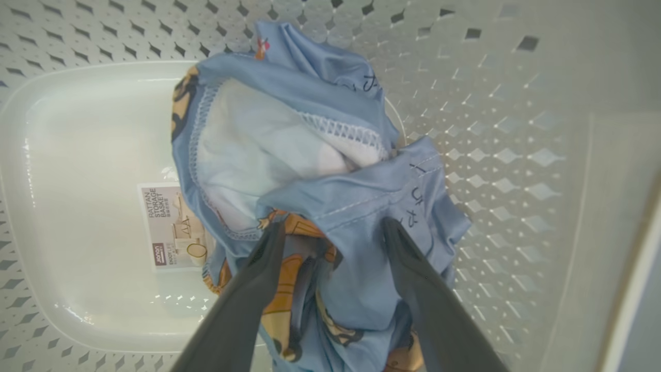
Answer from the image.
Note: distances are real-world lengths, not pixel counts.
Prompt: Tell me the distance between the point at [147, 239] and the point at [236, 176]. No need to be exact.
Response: around 10 cm

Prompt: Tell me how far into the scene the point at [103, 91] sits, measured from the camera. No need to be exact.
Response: around 14 cm

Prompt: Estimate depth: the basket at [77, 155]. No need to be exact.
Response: around 14 cm

